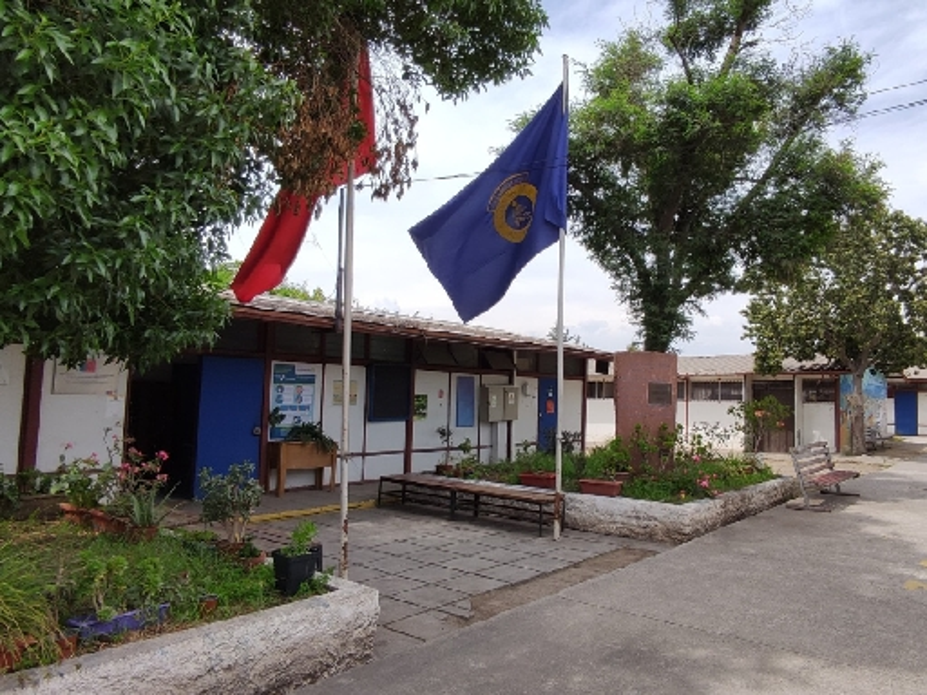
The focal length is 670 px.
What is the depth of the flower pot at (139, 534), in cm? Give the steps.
Endpoints: (125, 534), (158, 534)
Physical size ≈ 25.2 cm
Size in pixels = 158 - 125 = 33 px
Distance = focal length · physical size / size in pixels = 670 · 25.2 / 33 = 511.6 cm
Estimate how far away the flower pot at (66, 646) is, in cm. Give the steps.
Endpoints: (63, 633), (63, 659)
Physical size ≈ 12.9 cm
Size in pixels = 659 - 633 = 26 px
Distance = focal length · physical size / size in pixels = 670 · 12.9 / 26 = 332.4 cm
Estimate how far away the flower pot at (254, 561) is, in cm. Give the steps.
Endpoints: (239, 563), (266, 555)
Physical size ≈ 20.2 cm
Size in pixels = √((266 - 239)² + (563 - 555)²) = 28 px
Distance = focal length · physical size / size in pixels = 670 · 20.2 / 28 = 483.4 cm
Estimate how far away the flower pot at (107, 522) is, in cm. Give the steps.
Endpoints: (88, 511), (126, 529)
Physical size ≈ 35.2 cm
Size in pixels = √((126 - 88)² + (529 - 511)²) = 42 px
Distance = focal length · physical size / size in pixels = 670 · 35.2 / 42 = 561.5 cm
